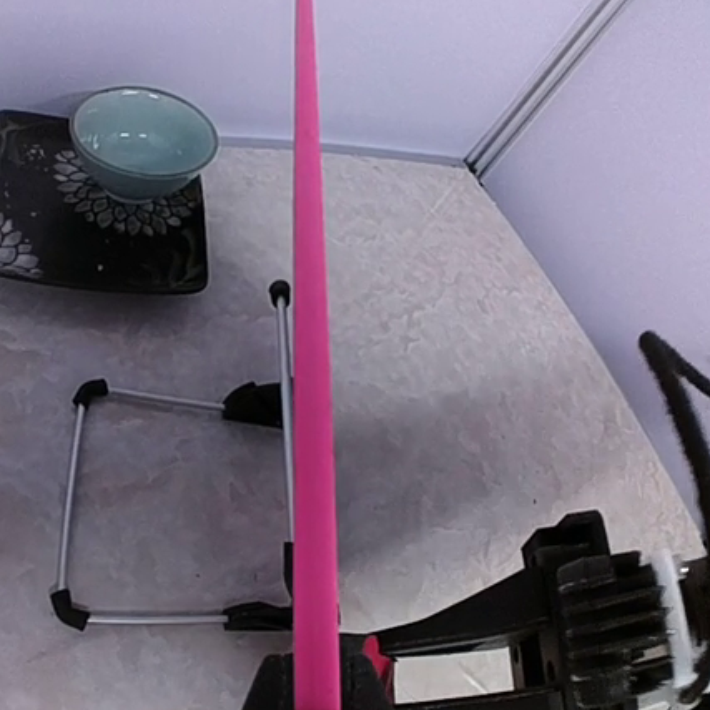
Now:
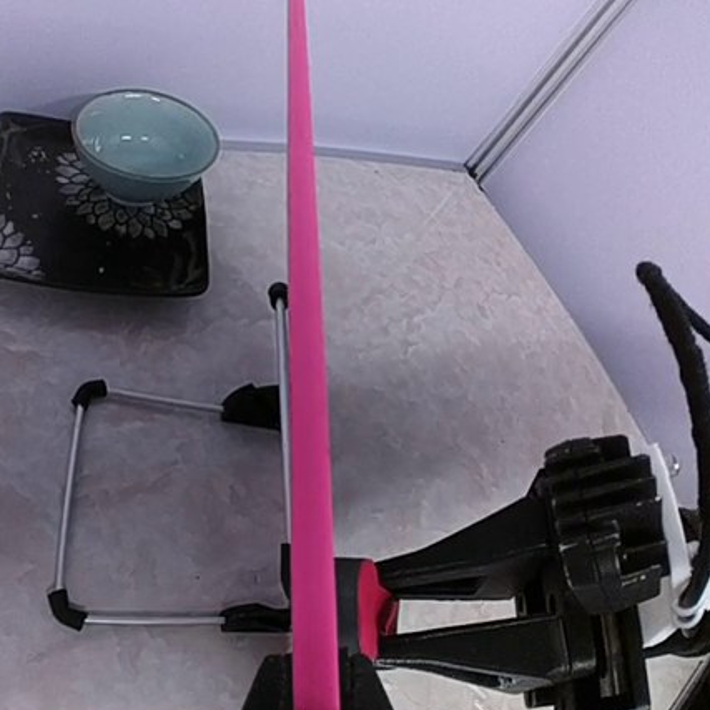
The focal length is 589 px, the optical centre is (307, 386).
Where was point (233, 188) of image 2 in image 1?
[232, 185]
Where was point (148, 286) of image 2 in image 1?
[147, 284]
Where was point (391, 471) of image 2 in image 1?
[392, 467]
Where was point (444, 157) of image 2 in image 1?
[444, 152]
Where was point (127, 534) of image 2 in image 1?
[127, 532]
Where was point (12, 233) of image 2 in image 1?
[10, 231]
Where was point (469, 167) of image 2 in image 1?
[469, 162]
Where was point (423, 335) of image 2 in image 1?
[423, 330]
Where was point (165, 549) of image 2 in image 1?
[165, 547]
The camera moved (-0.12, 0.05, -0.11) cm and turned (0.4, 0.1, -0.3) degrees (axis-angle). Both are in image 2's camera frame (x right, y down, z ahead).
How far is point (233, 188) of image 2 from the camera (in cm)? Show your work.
Match in image 1: (232, 185)
Lens distortion: too large to triangulate
Estimated depth: about 54.3 cm
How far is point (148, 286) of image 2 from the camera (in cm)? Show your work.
Match in image 1: (147, 284)
Lens distortion: small
With the camera's turn undone = (147, 284) rotated by (-0.4, -0.1, 0.3) degrees = (147, 287)
Disparity in x = 147 - 148 = -1 px, too small to triangulate
Estimated depth: about 41.3 cm
